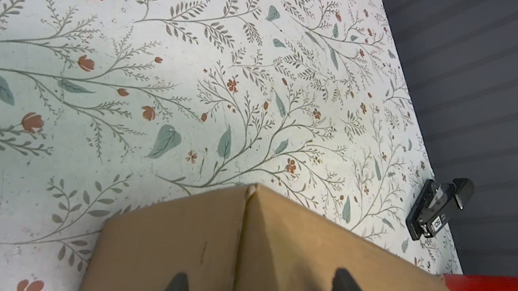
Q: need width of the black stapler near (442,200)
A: About 2.7 in
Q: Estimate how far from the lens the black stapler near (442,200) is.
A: About 20.1 in
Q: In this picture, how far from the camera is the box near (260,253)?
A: About 3.4 in
